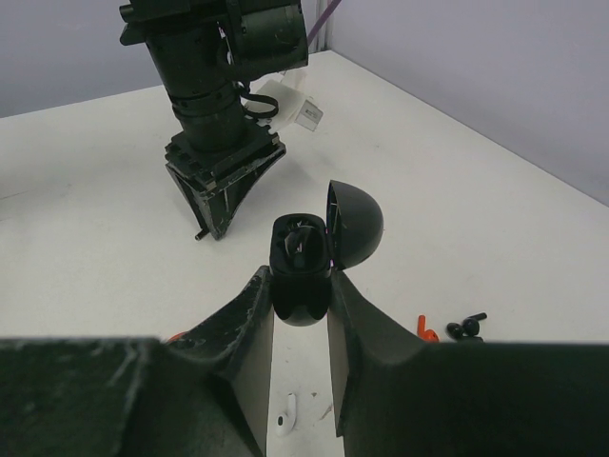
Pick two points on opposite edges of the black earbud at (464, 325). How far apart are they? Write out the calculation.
Actual size ≈ 2.8 cm
Edges: (447, 325), (479, 326)
Size in the image = sqrt((479 - 447)^2 + (326 - 325)^2) = 32 px
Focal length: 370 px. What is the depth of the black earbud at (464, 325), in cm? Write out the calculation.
Distance = focal length * actual size / size in the image = 370 * 2.8 / 32 = 32.4 cm
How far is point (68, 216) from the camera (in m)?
0.42
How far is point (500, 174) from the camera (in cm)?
52.4
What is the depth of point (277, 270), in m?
0.12
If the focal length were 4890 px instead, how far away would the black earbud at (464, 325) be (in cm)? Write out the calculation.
Distance = focal length * actual size / size in the image = 4890 * 2.8 / 32 = 427.9 cm
